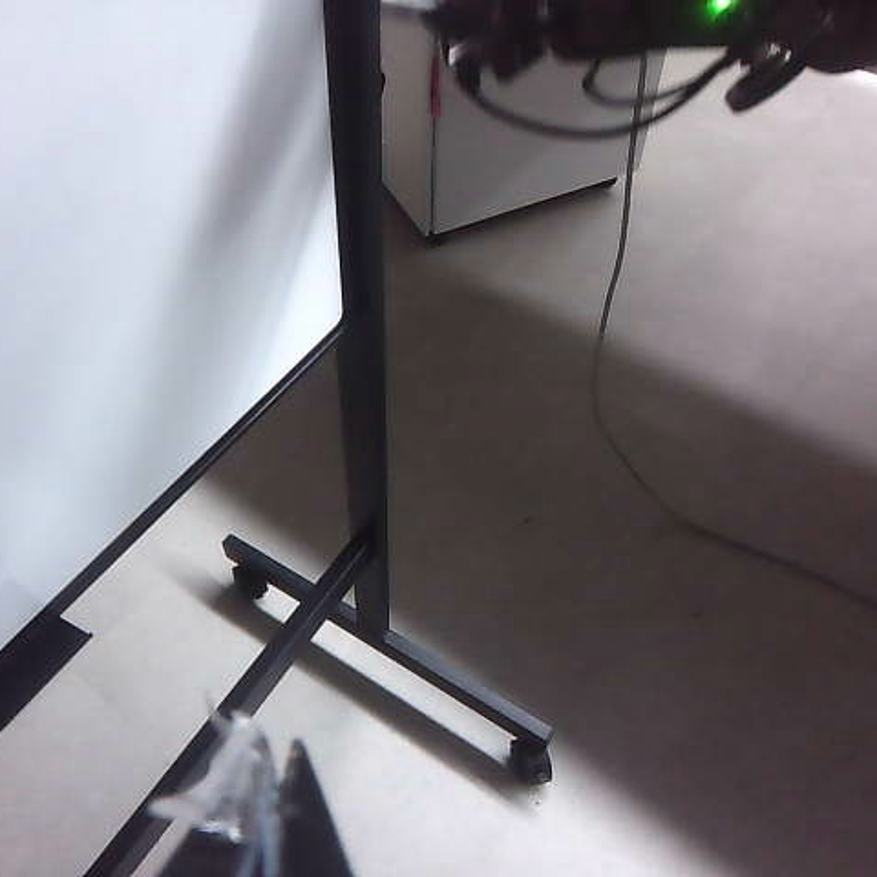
[request] Please say distance from gripper finger tip until the whiteboard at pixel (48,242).
[reply] 350 millimeters.
